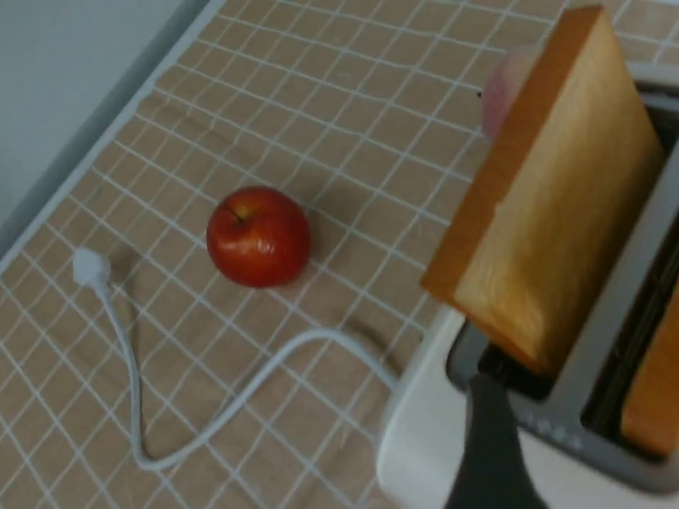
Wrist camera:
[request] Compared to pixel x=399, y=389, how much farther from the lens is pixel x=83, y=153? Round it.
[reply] 0.54m.
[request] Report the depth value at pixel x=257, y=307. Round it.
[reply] 0.54m.
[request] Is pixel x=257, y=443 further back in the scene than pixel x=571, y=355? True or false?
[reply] True.
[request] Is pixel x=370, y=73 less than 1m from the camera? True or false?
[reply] True.
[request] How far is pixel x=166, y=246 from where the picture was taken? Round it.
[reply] 0.64m.
